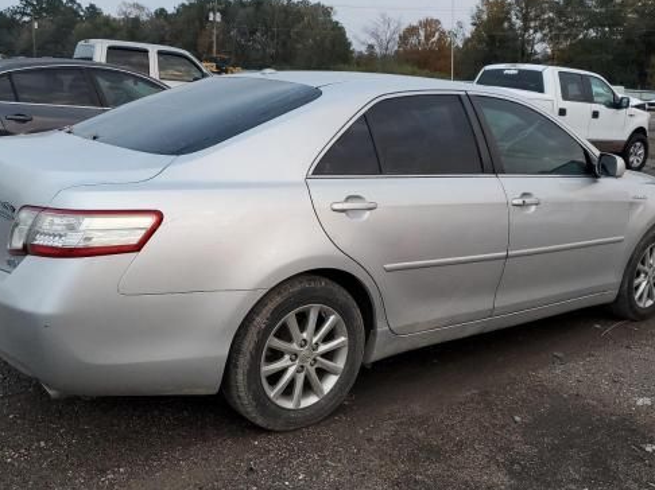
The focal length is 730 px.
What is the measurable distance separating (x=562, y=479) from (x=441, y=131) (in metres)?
1.79

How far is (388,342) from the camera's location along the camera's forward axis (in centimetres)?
353

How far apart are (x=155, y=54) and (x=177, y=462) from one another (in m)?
9.63

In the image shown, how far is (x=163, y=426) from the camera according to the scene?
129 inches

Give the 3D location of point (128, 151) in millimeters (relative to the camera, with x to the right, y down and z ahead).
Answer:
(-861, -405, 3175)

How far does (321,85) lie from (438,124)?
25.7 inches

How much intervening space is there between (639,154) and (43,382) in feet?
45.9

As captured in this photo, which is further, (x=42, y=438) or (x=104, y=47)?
(x=104, y=47)

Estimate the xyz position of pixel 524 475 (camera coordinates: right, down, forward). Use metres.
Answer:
(0.82, 0.96, 3.01)

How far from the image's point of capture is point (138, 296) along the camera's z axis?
269 cm

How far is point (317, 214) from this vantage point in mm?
3107

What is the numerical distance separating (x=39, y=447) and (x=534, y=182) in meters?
2.84

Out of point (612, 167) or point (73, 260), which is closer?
point (73, 260)

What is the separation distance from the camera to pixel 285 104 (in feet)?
11.1

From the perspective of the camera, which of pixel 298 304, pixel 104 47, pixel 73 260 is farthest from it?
pixel 104 47

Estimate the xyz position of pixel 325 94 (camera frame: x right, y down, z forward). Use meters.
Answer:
(-0.01, -0.71, 3.45)

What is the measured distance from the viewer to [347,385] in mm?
3393

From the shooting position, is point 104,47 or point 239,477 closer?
point 239,477

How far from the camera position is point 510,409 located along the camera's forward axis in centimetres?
362

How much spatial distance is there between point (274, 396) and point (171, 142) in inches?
47.2

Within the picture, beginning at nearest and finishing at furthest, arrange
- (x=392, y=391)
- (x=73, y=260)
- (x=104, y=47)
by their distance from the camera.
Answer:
(x=73, y=260), (x=392, y=391), (x=104, y=47)

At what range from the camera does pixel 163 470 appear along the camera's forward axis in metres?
2.91

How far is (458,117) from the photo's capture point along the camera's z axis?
3884 millimetres
